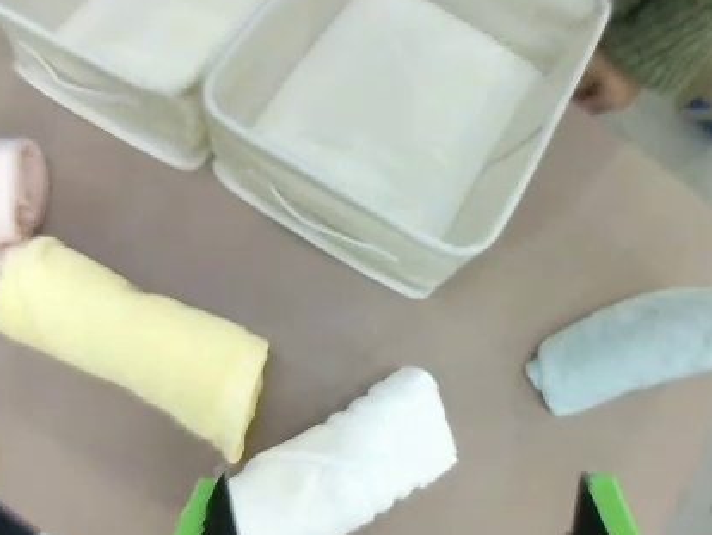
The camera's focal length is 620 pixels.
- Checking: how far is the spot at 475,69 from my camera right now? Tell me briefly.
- About 0.577 metres from the camera.
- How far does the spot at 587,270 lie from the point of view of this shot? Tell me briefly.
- Around 0.560 metres.
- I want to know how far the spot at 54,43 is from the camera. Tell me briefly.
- Roughly 0.393 metres.
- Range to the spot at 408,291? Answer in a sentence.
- The spot at 408,291 sits about 0.521 metres away.
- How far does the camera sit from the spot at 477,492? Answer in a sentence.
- The depth is 0.504 metres.
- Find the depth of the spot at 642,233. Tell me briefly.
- 0.578 metres.
